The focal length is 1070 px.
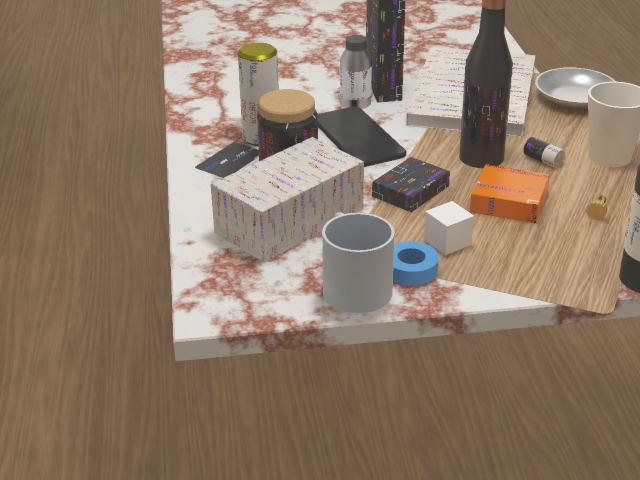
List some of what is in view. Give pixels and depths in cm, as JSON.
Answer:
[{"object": "bottle", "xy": [486, 91], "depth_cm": 134.9}]

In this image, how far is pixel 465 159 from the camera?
1416 millimetres

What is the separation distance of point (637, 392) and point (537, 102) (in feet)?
2.702

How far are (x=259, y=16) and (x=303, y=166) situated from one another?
2.196 ft

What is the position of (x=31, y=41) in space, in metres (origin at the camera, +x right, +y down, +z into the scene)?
(-0.996, -0.685, 3.681)

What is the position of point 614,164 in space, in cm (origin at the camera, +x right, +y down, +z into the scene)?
(38.8, -9.9, 140.5)

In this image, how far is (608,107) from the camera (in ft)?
4.442

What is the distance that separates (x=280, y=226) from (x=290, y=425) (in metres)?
0.923

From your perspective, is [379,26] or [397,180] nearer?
[397,180]

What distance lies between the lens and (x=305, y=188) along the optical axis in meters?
1.237

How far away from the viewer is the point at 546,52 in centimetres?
354.9

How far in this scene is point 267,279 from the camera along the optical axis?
1205 millimetres

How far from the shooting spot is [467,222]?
1.235 m

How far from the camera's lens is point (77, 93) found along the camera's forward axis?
3.329m

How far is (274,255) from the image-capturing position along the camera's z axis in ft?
4.069

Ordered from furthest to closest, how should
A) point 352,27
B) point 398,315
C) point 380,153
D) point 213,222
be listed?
point 352,27
point 380,153
point 213,222
point 398,315

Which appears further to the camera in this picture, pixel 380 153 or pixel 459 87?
pixel 459 87

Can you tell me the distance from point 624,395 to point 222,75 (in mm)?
1057
